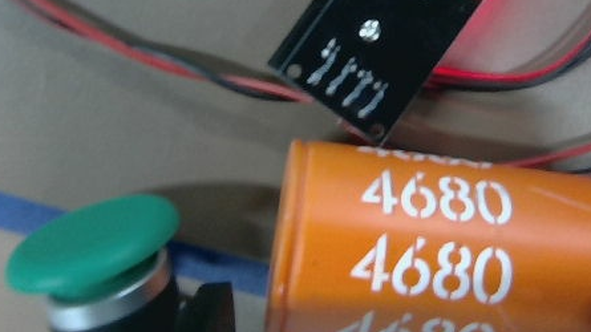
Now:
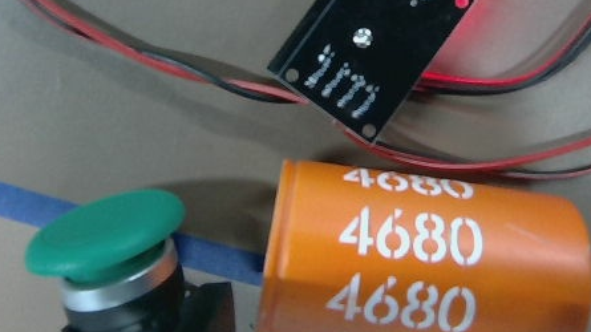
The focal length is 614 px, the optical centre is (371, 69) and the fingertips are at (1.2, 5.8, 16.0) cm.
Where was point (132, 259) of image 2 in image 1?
[122, 273]
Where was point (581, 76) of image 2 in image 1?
out of view
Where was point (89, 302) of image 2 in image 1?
[76, 320]
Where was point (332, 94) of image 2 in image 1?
[338, 92]
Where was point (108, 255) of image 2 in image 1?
[96, 269]
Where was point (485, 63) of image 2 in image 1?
[500, 57]
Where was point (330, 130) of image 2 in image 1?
[334, 131]
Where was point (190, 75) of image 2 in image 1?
[185, 71]
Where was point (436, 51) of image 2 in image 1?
[448, 44]
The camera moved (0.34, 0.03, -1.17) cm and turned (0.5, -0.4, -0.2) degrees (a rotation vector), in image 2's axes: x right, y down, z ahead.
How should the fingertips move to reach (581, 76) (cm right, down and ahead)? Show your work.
Same point in image 1: out of view, so can't triangulate
Estimated depth ≈ 19.1 cm
Right of the camera = (x - centre x) * depth / focal length = (581 - 371) * 19.1 / 614 = 6.5 cm
Down from the camera = (y - centre y) * depth / focal length = (76 - 69) * 19.1 / 614 = 0.2 cm
Offset = (right, down, depth) - fingertips = (6.5, 0.2, 19.1) - (1.2, 5.8, 16.0) = (5.3, -5.6, 3.1) cm
Would the fingertips close on that exact spot? no
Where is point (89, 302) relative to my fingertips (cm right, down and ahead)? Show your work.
Same point in image 1: (76, 320)
Lens distortion: small, but the parallax is too slight for a reliable depth
Estimated depth ≈ 15.3 cm
Right of the camera = (x - centre x) * depth / focal length = (89 - 371) * 15.3 / 614 = -7.0 cm
Down from the camera = (y - centre y) * depth / focal length = (302 - 69) * 15.3 / 614 = 5.8 cm
Offset = (right, down, depth) - fingertips = (-7.0, 5.8, 15.3) - (1.2, 5.8, 16.0) = (-8.2, 0.0, -0.7) cm
Would the fingertips close on that exact spot? no
